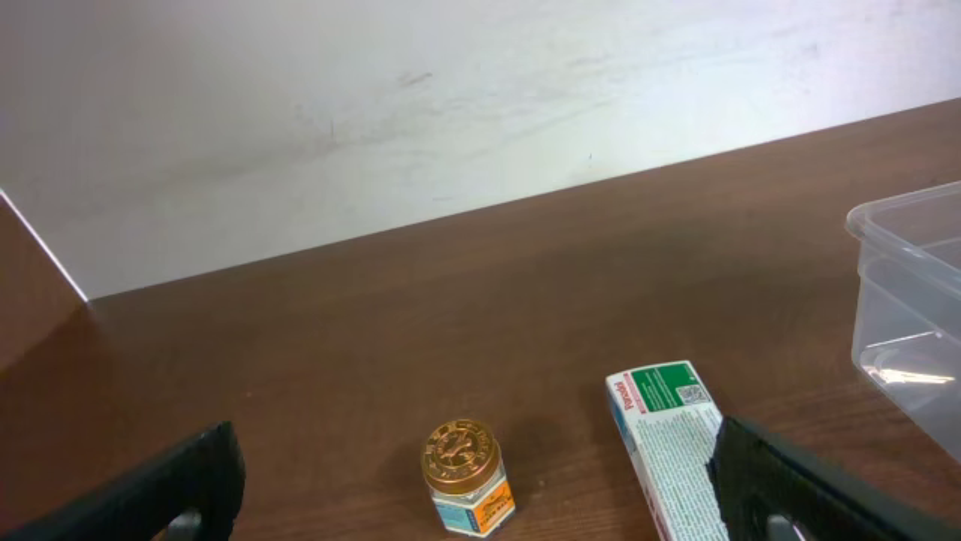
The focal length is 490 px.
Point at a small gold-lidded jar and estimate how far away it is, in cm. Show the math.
Position in the image: (461, 465)
Edges: (429, 489), (503, 469)
Apparent span = √((503 - 429)² + (489 - 469)²) = 77 px
True span ≈ 3.8 cm
Depth = focal length · true span / apparent span = 490 · 3.8 / 77 = 24.2 cm
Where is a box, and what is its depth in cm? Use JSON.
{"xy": [906, 226], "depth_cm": 25.8}
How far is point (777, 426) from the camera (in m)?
0.273
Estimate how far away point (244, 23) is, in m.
0.521
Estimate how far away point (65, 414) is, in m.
0.443
